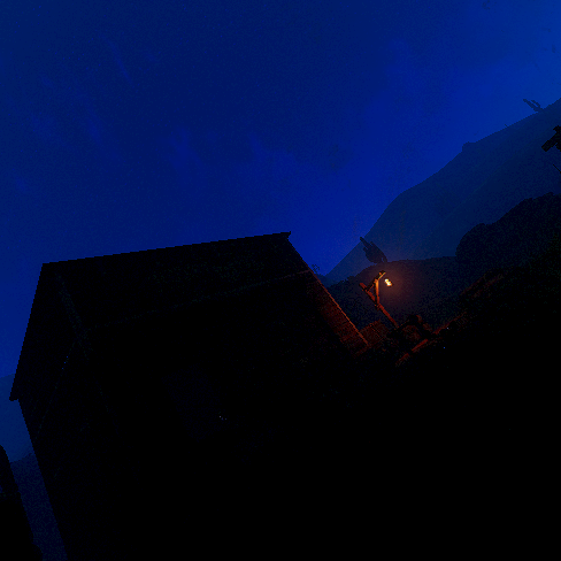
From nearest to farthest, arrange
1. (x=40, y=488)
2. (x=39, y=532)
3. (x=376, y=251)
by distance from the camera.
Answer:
(x=39, y=532) < (x=40, y=488) < (x=376, y=251)

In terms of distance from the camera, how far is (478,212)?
59405 millimetres

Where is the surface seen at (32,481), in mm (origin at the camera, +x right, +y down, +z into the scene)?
(-21454, 17230, 32491)

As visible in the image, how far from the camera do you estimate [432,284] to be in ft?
110

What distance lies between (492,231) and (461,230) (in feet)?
117

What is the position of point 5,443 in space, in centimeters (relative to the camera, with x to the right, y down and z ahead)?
(-5316, 3117, 7158)

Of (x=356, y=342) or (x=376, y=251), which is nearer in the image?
(x=356, y=342)

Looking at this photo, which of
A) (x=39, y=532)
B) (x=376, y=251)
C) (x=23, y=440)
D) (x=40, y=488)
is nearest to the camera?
(x=39, y=532)

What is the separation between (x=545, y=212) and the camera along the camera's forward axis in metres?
24.9

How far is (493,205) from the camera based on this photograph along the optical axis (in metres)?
57.3

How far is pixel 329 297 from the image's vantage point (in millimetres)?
16165

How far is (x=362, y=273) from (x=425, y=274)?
18.6 ft

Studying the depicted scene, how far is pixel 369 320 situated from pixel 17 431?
270 ft

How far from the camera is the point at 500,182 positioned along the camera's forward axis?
2266 inches

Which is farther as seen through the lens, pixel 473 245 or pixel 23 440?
pixel 23 440

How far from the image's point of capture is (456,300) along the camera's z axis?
81.0ft

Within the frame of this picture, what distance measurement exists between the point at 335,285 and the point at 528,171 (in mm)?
39597

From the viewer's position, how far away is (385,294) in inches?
1261

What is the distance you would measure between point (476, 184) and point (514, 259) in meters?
62.6

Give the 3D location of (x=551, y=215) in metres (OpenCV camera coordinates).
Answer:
(17.78, -4.36, 24.79)

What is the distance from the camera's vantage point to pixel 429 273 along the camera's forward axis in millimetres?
35206

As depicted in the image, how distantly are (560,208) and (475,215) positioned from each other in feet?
124
